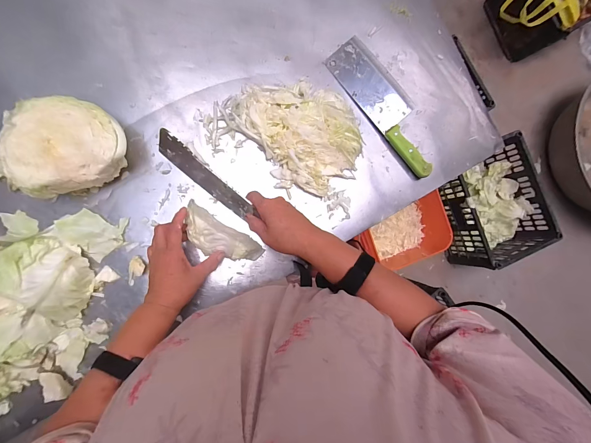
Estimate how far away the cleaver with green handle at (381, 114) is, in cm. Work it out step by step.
Opposite edges: (333, 52), (432, 171)
Physical span ~ 29.2 cm
Span in pixels = sqrt((432 - 333)**2 + (171 - 52)**2) = 155 px
Focal length ~ 290 px
Depth = focal length * physical span / span in pixels = 290 * 29.2 / 155 = 54.6 cm
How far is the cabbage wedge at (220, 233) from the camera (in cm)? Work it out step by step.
Opposite edges: (186, 206), (262, 255)
Physical span ~ 14.8 cm
Span in pixels = sqrt((262 - 186)**2 + (255 - 206)**2) = 90 px
Depth = focal length * physical span / span in pixels = 290 * 14.8 / 90 = 47.7 cm
